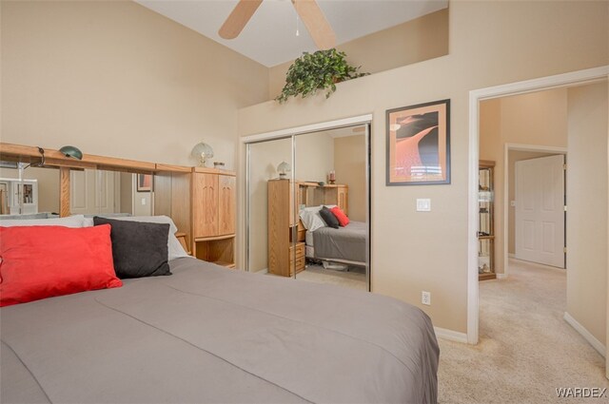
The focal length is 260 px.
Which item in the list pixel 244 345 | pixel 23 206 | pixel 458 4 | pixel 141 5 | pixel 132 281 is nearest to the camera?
pixel 244 345

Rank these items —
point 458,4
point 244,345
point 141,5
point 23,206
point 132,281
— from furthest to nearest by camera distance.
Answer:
1. point 141,5
2. point 458,4
3. point 23,206
4. point 132,281
5. point 244,345

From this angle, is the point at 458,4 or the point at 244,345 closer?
the point at 244,345

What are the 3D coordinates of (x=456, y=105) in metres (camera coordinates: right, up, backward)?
(1.29, 0.82, -2.22)

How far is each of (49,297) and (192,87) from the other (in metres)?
2.63

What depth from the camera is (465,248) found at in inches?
85.7

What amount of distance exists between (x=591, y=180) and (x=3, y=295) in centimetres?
408

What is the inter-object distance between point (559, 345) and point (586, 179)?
1469mm

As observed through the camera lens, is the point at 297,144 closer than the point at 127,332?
No

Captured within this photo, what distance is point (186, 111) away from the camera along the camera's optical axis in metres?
3.07

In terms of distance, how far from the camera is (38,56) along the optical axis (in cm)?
206

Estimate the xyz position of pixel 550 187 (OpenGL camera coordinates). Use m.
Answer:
(4.36, 0.25, -4.64)

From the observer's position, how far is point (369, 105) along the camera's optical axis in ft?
8.66

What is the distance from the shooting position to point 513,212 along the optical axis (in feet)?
17.2

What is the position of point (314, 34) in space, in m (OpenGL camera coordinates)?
(0.07, 1.18, -1.84)

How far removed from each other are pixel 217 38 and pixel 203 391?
12.6 feet

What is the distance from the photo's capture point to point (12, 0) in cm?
195

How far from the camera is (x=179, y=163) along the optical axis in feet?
9.91

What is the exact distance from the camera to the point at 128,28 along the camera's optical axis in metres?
2.58

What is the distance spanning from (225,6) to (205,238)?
2.46 meters

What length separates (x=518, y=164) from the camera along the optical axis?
5207mm

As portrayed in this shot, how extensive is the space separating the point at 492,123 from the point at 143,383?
5.23m

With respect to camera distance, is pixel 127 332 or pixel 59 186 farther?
pixel 59 186
